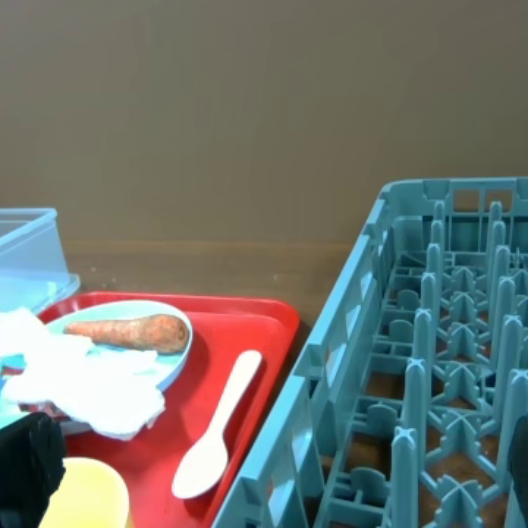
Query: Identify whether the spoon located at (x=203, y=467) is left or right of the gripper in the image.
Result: left
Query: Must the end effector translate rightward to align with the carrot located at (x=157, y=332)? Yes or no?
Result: no
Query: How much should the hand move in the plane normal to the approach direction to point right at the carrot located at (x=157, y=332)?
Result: left 11.7 centimetres, down 16.6 centimetres
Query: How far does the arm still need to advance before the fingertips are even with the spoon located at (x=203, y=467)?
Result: 15.7 centimetres
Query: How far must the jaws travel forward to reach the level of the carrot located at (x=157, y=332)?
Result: 29.5 centimetres
